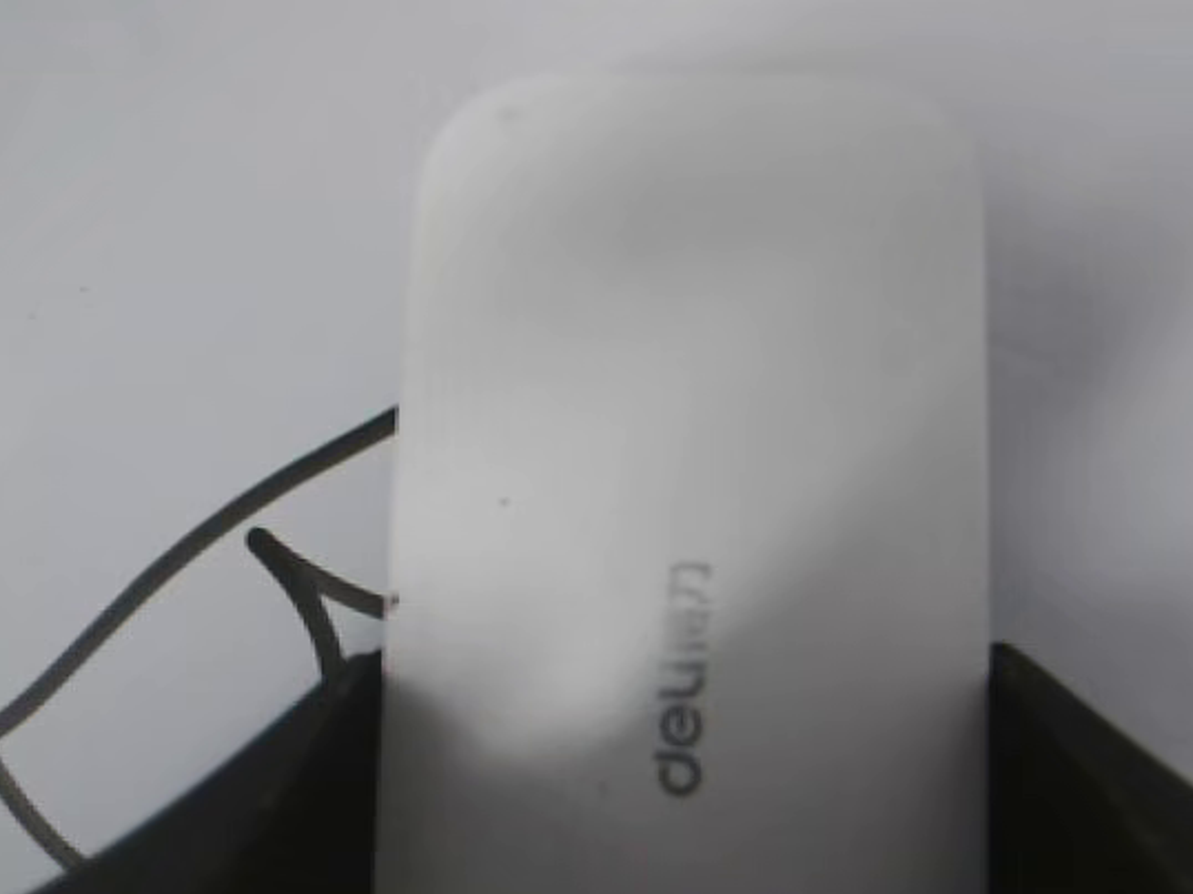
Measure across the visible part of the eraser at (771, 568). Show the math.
Real size ≈ 5.8 cm
Opposite edges: (392, 566), (988, 570)
Size in the image = √((988 - 392)² + (570 - 566)²) = 596 px
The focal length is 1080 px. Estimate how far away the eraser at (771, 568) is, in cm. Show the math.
Distance from the camera = focal length · real size / size in the image = 1080 · 5.8 / 596 = 10.5 cm
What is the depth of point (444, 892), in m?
0.10
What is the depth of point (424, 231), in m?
0.11
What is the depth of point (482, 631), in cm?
10.3
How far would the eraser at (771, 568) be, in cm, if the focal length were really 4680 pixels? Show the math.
Distance from the camera = focal length · real size / size in the image = 4680 · 5.8 / 596 = 45.5 cm
